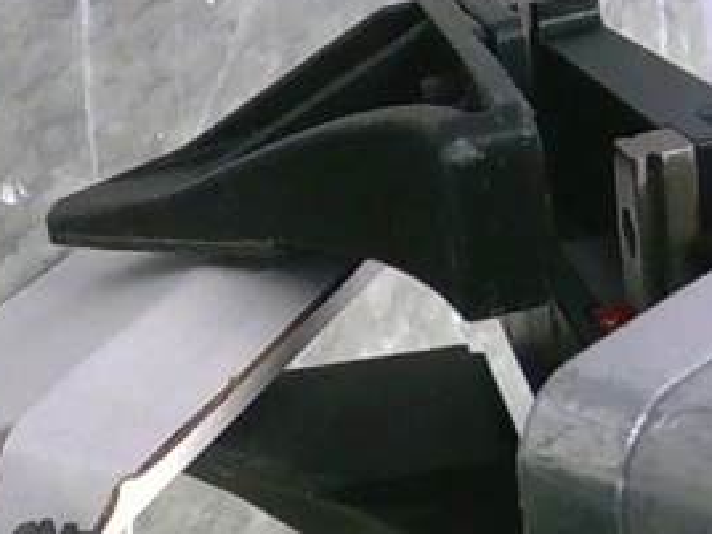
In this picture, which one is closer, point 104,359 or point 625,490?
point 625,490

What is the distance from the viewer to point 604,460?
95mm

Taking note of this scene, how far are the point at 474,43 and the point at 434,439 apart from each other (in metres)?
0.067

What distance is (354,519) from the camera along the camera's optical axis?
0.621 feet

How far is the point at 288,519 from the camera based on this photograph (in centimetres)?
20.3

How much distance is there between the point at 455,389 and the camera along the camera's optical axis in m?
0.220

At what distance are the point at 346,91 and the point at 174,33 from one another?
13.1cm

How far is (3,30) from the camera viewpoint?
0.271m

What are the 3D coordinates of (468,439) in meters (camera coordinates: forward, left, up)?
(0.203, -0.019, -0.030)

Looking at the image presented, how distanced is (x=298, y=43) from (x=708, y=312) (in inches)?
10.71

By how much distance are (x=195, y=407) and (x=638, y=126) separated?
67mm

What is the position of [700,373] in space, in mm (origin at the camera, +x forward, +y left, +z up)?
(99, -27, -9)

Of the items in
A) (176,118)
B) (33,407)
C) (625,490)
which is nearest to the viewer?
(625,490)

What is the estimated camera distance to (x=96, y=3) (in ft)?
0.978

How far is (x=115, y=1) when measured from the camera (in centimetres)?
30.3

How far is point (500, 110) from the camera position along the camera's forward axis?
14.0cm

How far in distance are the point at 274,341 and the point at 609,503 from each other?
0.281ft

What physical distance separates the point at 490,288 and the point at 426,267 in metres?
0.013

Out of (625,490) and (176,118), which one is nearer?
(625,490)

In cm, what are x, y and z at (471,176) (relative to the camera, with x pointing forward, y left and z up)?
(13.5, -1.2, 1.0)

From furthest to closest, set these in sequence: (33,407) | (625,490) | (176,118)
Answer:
(176,118), (33,407), (625,490)

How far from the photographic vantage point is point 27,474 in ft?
0.497
